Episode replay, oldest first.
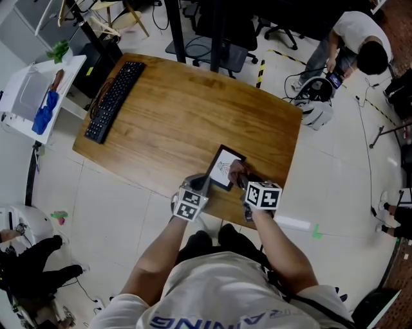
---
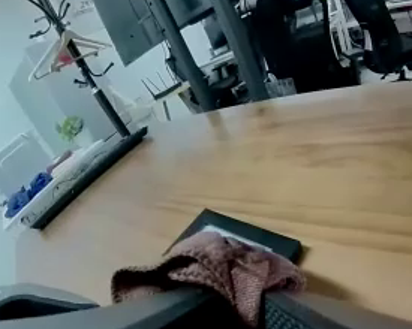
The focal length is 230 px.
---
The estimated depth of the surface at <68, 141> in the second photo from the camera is 113.5 centimeters.
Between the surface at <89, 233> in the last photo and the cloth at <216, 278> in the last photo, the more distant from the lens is the surface at <89, 233> in the last photo.
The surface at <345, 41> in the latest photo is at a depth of 218.7 centimeters.
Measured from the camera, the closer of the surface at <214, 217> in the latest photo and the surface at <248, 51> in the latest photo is the surface at <214, 217> in the latest photo.
